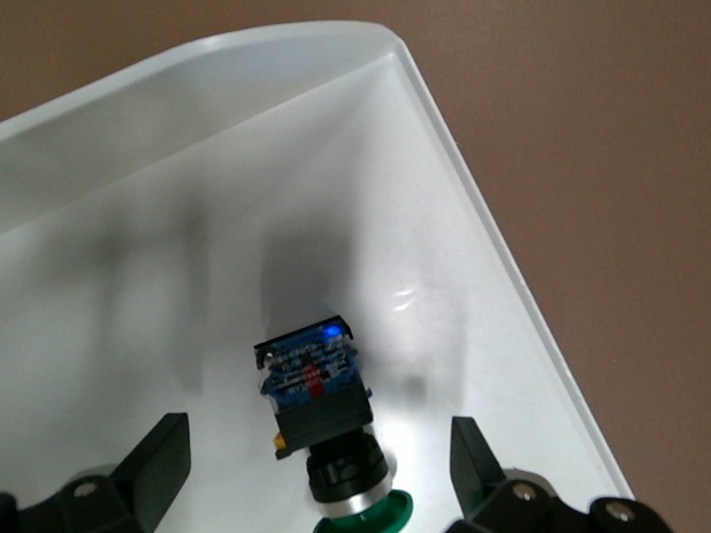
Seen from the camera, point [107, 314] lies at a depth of 182mm.
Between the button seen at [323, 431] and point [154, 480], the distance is 55mm.
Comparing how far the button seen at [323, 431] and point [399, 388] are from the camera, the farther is point [399, 388].
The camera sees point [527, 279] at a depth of 251mm.
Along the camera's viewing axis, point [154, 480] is 123mm out.
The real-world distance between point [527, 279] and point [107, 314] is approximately 212mm.
